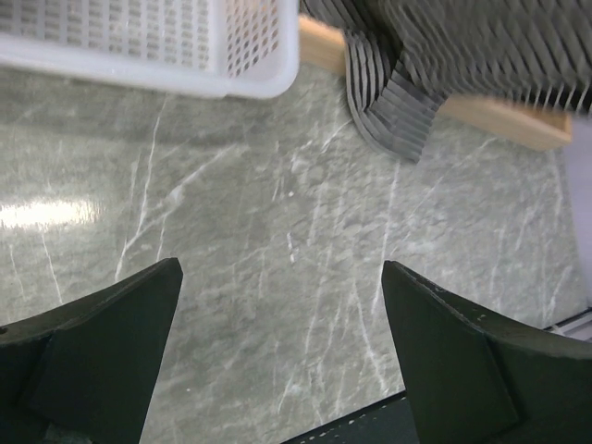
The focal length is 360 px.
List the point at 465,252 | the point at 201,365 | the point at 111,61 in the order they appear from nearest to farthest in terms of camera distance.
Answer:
the point at 111,61 → the point at 201,365 → the point at 465,252

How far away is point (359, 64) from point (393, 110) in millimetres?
74

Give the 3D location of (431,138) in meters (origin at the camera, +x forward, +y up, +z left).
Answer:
(0.509, 0.122, -0.193)

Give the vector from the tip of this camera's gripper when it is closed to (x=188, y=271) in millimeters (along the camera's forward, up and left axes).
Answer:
(191, -27, 94)

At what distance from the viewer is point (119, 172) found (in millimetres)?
320

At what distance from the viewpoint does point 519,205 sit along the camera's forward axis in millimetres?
596

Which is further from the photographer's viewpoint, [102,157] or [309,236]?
[309,236]

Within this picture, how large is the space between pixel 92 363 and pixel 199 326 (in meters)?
0.266

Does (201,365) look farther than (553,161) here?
No

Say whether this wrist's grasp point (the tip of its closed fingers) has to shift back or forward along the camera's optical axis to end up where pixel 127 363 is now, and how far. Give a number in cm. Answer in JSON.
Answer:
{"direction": "back", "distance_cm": 4.6}

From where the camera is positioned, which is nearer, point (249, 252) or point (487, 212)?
point (249, 252)

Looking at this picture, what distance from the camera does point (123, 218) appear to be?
1.043 ft

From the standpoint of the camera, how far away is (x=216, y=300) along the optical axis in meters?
0.350

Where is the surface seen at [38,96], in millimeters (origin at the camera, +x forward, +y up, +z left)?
(296, 106, 212)

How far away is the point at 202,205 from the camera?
0.351 meters

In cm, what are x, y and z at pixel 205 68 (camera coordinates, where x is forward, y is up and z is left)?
(35.9, 15.5, 8.9)

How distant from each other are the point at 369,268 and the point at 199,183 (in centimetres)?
22.3

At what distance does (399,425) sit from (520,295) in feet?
0.993

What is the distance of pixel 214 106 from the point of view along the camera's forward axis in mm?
365

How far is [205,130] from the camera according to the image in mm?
360

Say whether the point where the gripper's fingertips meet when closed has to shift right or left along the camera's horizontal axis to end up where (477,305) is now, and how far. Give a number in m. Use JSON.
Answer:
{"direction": "right", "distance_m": 0.053}

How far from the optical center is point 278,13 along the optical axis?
0.296m

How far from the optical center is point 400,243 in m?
0.466

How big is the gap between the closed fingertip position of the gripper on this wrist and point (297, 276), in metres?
0.247

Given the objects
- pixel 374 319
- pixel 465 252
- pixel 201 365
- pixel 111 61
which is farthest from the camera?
pixel 465 252

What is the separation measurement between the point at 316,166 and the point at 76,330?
35.6 centimetres

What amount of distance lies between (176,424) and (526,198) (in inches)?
24.29
